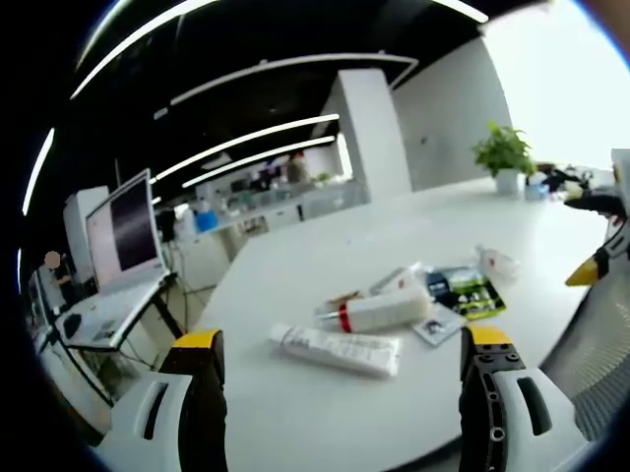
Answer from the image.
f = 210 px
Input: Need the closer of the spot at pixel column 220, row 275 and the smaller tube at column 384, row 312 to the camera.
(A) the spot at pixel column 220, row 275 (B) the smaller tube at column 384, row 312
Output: (B) the smaller tube at column 384, row 312
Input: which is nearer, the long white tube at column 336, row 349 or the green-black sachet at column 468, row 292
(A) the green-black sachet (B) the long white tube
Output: (B) the long white tube
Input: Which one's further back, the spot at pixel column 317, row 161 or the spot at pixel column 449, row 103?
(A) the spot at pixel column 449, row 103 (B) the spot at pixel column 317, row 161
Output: (B) the spot at pixel column 317, row 161
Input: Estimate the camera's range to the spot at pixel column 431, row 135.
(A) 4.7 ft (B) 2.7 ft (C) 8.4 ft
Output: (C) 8.4 ft
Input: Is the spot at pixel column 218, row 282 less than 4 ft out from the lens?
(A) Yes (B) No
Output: (B) No
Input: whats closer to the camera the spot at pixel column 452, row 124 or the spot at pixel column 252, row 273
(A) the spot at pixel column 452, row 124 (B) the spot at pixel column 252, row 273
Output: (B) the spot at pixel column 252, row 273
